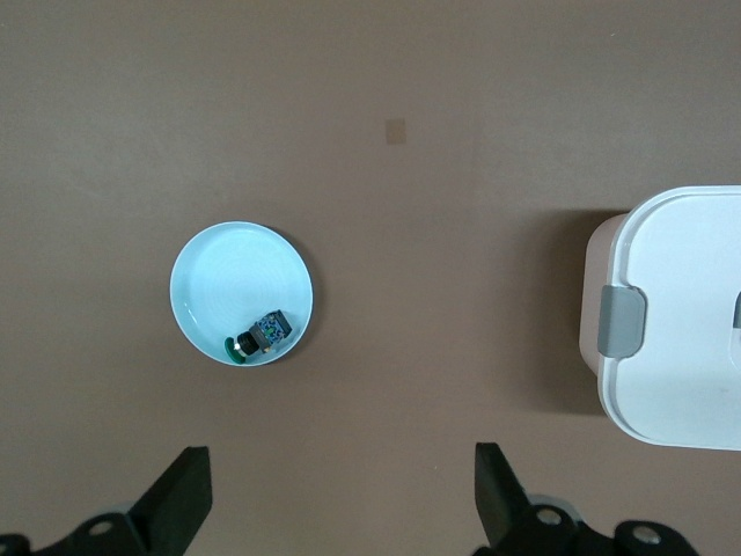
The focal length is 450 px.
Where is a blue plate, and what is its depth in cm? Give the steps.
Location: (220, 289)
Edge pixels: (241, 221), (241, 365)
Size in the image = 365 − 221 = 144 px
Physical size ≈ 17.9 cm
Depth = focal length × physical size ÷ size in the image = 450 × 17.9 ÷ 144 = 55.9 cm
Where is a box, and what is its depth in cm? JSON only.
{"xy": [683, 335], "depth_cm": 39.0}
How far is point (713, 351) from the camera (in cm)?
39.0
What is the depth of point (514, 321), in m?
0.553
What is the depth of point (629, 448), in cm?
56.3
